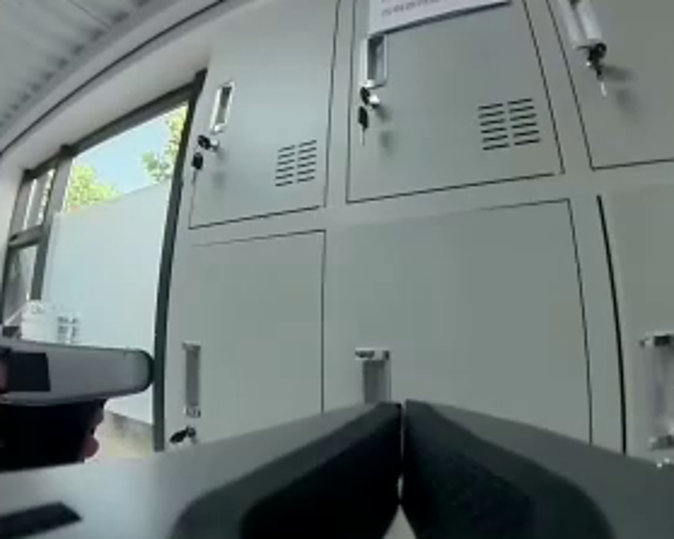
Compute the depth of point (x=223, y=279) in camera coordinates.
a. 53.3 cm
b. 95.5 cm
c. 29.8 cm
a.
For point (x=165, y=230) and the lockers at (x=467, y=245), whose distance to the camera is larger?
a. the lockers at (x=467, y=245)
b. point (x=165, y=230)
b.
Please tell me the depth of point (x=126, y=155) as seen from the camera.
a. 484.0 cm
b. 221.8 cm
b.
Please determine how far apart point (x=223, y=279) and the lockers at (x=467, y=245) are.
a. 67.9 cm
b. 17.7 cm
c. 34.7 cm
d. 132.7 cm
c.
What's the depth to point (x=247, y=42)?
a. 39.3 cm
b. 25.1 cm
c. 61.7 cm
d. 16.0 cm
c.
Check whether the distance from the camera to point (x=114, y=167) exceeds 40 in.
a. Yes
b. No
a.
